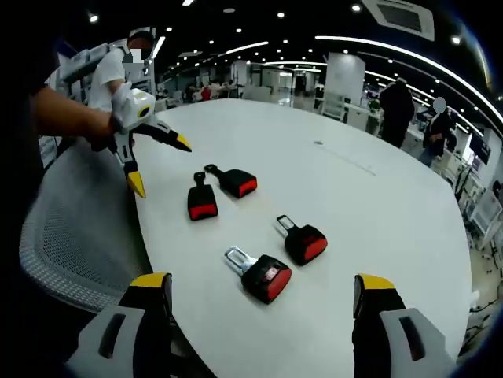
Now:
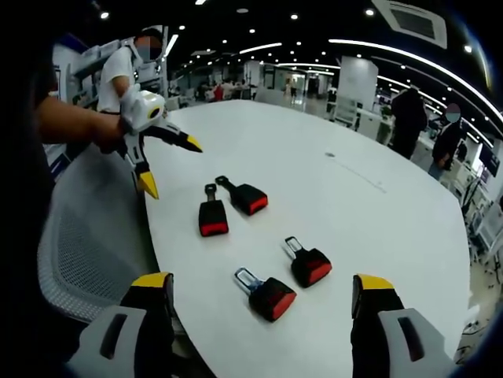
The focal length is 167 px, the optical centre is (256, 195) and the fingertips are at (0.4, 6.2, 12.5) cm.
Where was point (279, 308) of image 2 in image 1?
[274, 287]
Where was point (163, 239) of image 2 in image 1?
[152, 226]
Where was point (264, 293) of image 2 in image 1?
[257, 273]
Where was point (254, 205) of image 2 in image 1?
[243, 187]
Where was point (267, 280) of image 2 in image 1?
[260, 258]
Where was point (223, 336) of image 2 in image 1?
[217, 322]
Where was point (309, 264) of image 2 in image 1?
[303, 240]
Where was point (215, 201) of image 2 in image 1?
[204, 186]
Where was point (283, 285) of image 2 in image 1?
[277, 262]
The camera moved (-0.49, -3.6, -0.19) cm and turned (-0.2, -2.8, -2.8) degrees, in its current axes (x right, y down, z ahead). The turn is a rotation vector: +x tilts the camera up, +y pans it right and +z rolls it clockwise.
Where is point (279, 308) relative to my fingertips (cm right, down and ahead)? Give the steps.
In image 1: (274, 287)
Lens distortion: too large to triangulate
Depth ≈ 17.6 cm
Right of the camera ≈ 2.9 cm
Down from the camera ≈ 14.4 cm
Offset = (right, down, depth) - fingertips = (2.9, 14.4, 17.6) - (0.4, 6.2, 12.5) = (2.5, 8.2, 5.1) cm
Between the fingers? no
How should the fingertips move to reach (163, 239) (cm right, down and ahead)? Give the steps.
In image 1: (152, 226)
Lens distortion: too large to triangulate
Depth ≈ 27.3 cm
Right of the camera ≈ -17.5 cm
Down from the camera ≈ 8.3 cm
Offset = (right, down, depth) - fingertips = (-17.5, 8.3, 27.3) - (0.4, 6.2, 12.5) = (-17.9, 2.1, 14.8) cm
Between the fingers? no
